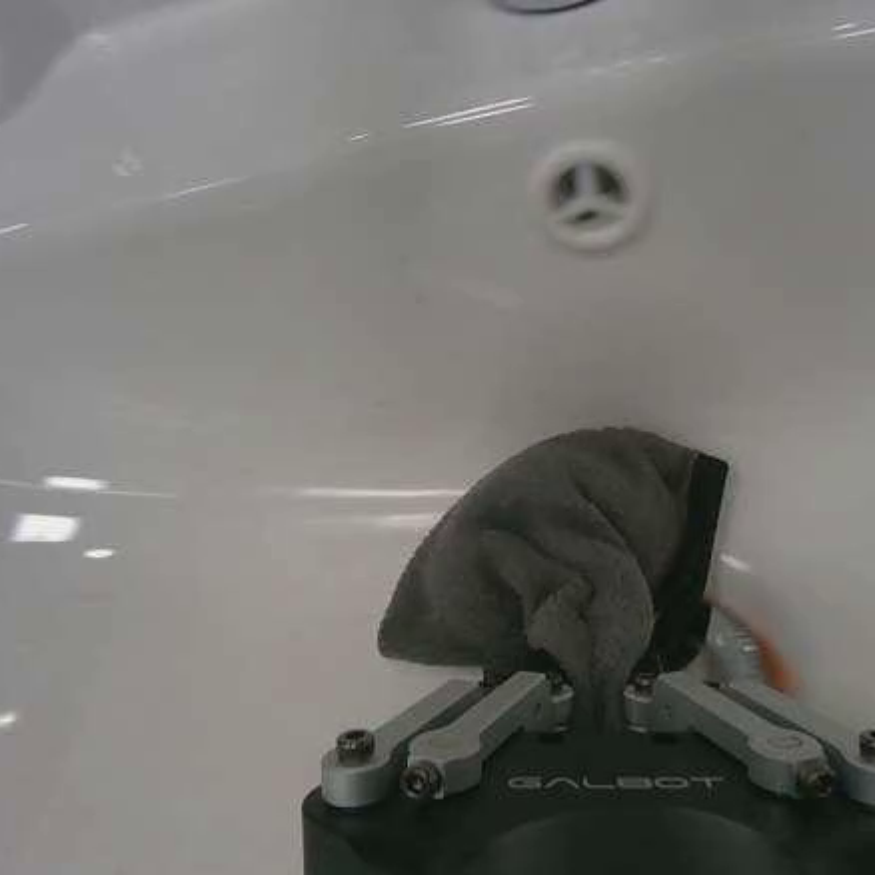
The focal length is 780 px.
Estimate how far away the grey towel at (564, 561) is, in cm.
21.6
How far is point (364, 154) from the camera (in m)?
0.20
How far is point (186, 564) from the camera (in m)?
0.26
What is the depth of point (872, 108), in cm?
17.1
